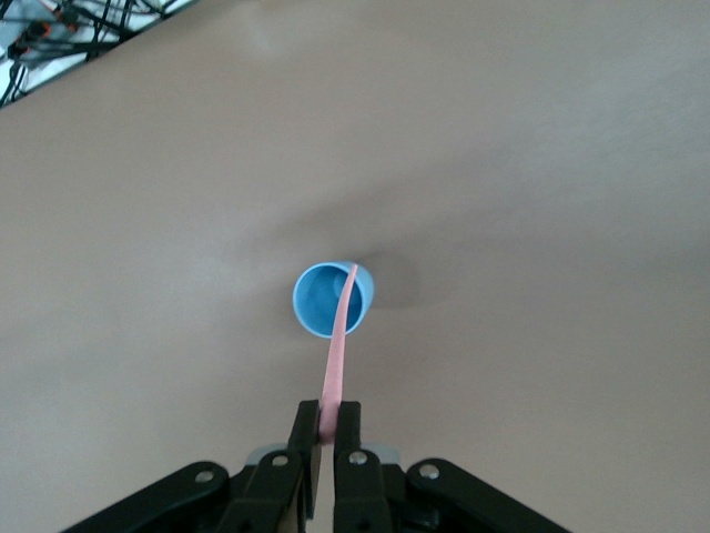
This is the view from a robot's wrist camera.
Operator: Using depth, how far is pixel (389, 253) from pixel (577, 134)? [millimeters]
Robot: About 247 mm
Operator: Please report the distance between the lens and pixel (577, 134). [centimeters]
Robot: About 46.6 cm
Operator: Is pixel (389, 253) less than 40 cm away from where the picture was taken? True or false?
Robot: False
